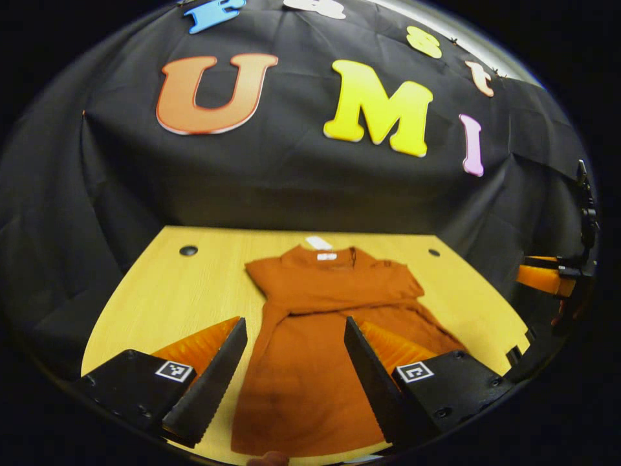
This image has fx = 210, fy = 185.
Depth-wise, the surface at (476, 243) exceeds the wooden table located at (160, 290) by 50.0 cm.
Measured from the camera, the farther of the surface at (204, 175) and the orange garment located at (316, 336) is the surface at (204, 175).
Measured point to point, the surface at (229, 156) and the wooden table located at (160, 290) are 39.7 cm apart.
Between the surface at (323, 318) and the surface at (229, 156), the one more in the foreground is the surface at (323, 318).
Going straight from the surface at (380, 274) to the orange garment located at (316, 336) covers 23.7 cm.
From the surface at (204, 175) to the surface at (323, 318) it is 47.8 cm.
